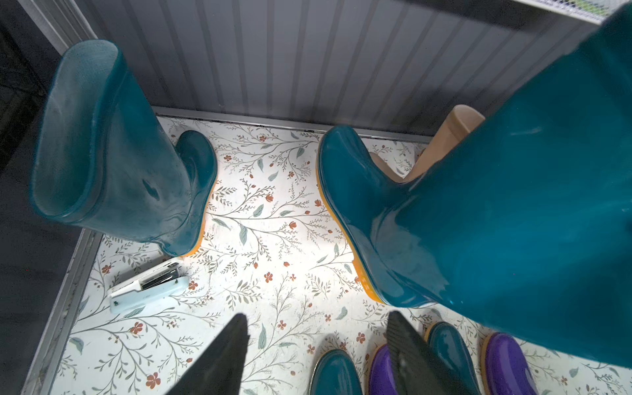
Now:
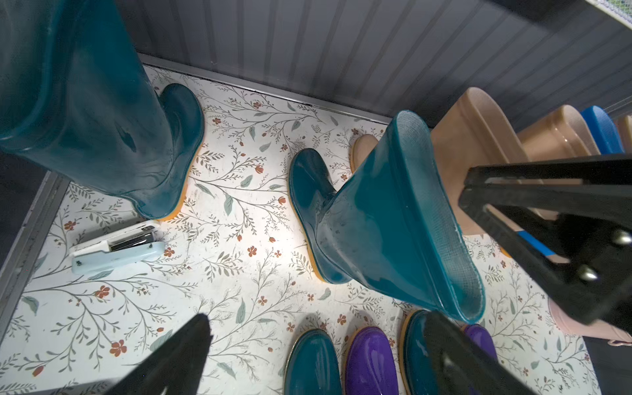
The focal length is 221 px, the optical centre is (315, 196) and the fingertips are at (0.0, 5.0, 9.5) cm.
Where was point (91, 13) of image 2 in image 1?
[121, 98]
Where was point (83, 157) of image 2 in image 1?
[120, 216]
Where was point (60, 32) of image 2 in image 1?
[100, 121]
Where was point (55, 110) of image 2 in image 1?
[98, 184]
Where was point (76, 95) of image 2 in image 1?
[113, 168]
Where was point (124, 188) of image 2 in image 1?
[153, 234]
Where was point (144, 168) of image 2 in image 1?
[168, 212]
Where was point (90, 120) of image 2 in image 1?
[124, 185]
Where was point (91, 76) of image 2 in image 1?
[123, 149]
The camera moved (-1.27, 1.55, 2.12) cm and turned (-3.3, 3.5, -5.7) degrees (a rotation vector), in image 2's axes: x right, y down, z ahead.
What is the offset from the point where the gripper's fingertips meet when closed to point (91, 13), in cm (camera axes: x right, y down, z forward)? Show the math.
Same point in image 1: (121, 98)
Lens distortion: small, but non-square pixels can throw off triangulation
Depth by eye ≈ 16.8 cm
Right of the camera ≈ -17.1 cm
Down from the camera ≈ -13.1 cm
From the fingertips = (right, down, depth) − fingertips = (-17.1, -13.1, 16.8) − (0.0, 5.0, 9.5) = (-17.1, -18.1, 7.3) cm
Is that point where the fingertips would close? no
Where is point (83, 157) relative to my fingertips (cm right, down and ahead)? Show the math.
Same point in image 1: (120, 216)
Lens distortion: small, but non-square pixels can throw off triangulation
Depth by eye ≈ 16.3 cm
Right of the camera ≈ -17.1 cm
Down from the camera ≈ -2.7 cm
From the fingertips = (right, down, depth) − fingertips = (-17.1, -2.7, 16.3) − (0.0, 5.0, 9.5) = (-17.1, -7.7, 6.8) cm
Is that point where the fingertips would close? no
